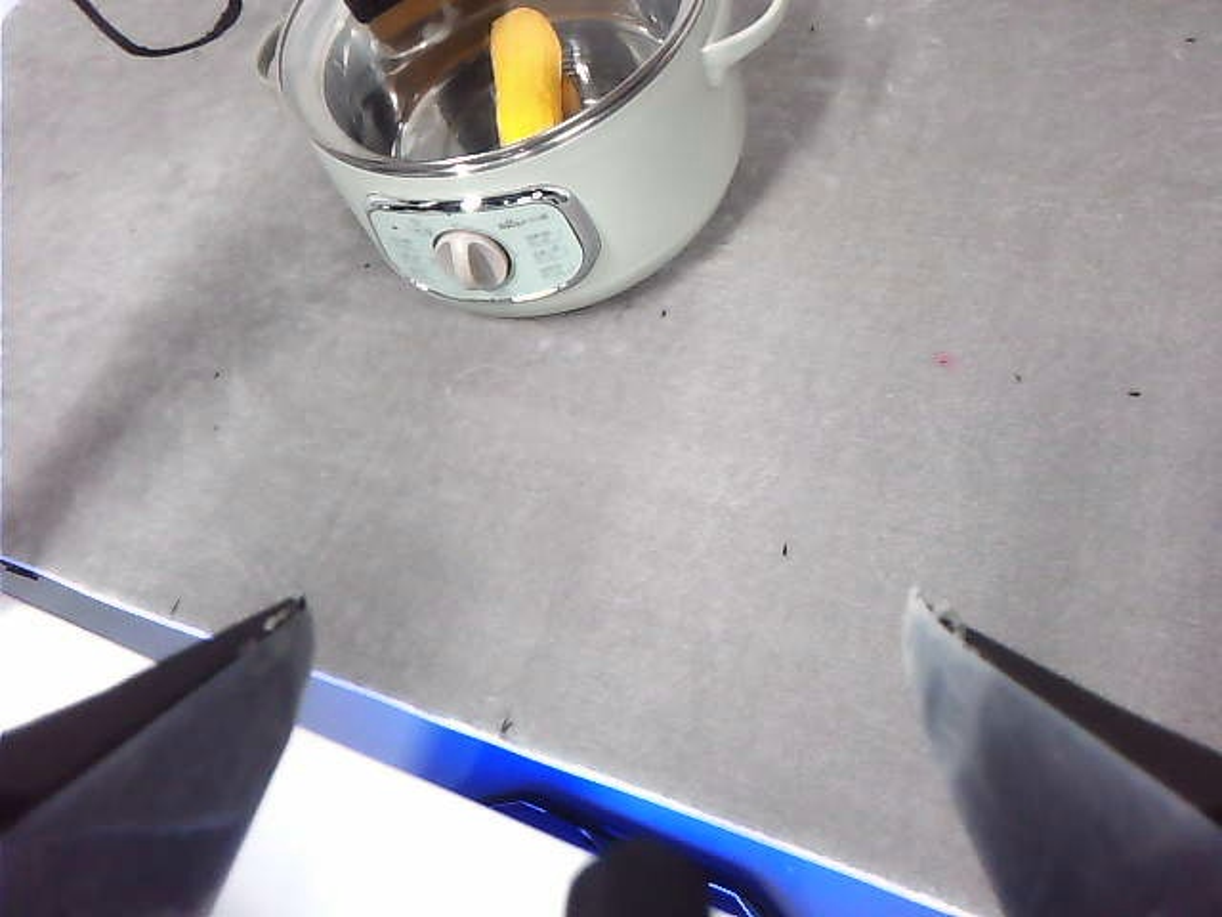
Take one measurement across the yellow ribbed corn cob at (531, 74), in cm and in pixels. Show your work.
Actual size ≈ 3.9 cm
Edge pixels: (495, 77), (559, 72)
Apparent size = √((559 − 495)² + (77 − 72)²) = 64 px
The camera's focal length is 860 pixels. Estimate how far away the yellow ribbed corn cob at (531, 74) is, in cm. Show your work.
Distance = focal length × actual size / apparent size = 860 × 3.9 / 64 = 52.4 cm
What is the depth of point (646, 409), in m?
0.481
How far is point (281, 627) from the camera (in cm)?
11.4
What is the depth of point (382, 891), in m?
0.398
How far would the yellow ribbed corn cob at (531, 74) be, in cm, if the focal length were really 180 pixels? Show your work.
Distance = focal length × actual size / apparent size = 180 × 3.9 / 64 = 11.0 cm
